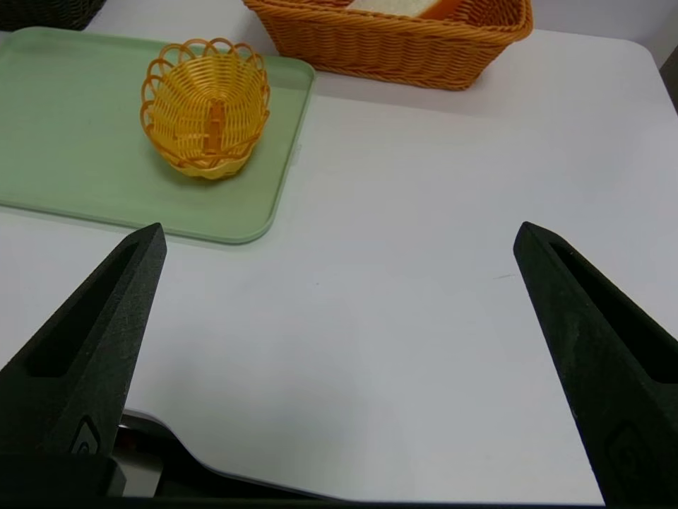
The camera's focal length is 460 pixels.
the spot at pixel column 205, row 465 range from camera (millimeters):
289
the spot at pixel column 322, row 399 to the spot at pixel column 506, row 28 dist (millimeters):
384
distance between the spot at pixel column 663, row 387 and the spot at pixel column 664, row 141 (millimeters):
540
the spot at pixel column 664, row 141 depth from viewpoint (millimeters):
509
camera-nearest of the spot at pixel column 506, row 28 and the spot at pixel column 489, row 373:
spot at pixel column 489, row 373
